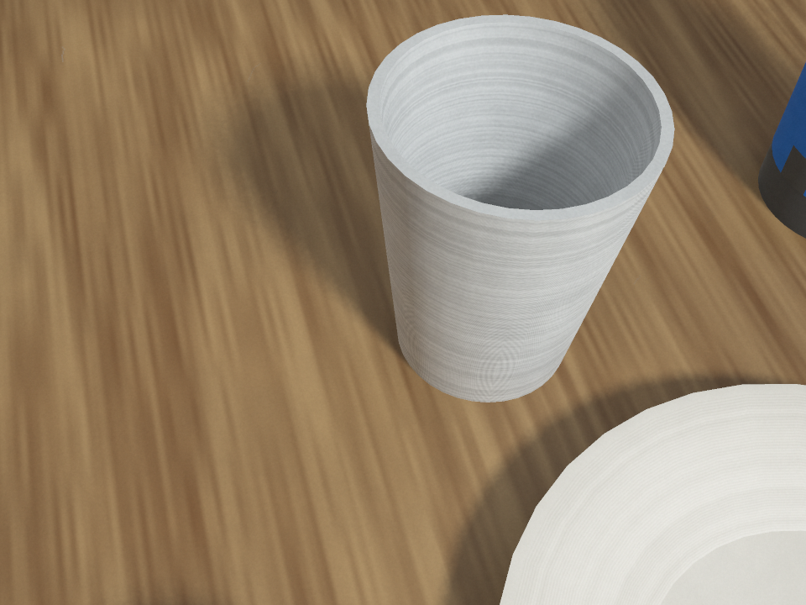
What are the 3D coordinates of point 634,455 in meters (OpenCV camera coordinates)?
(0.059, 0.039, 0.265)

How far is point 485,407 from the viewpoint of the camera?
0.292m

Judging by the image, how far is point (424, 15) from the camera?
40.5 cm

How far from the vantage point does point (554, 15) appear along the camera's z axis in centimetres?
40.8

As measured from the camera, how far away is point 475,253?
233 mm

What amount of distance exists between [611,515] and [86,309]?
161mm

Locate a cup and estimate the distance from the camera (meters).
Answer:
(509, 149), 0.289 meters

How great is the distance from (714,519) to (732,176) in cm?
13.8

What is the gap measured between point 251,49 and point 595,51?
0.548ft

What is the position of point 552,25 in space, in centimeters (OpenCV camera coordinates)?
(3.8, -7.0, 26.2)

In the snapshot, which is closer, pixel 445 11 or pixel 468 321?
pixel 468 321

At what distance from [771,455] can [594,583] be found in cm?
6.2

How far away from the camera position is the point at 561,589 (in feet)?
0.800

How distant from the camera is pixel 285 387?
0.293m

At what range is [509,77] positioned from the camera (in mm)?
273

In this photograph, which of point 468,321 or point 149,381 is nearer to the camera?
point 468,321

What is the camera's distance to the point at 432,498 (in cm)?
27.3
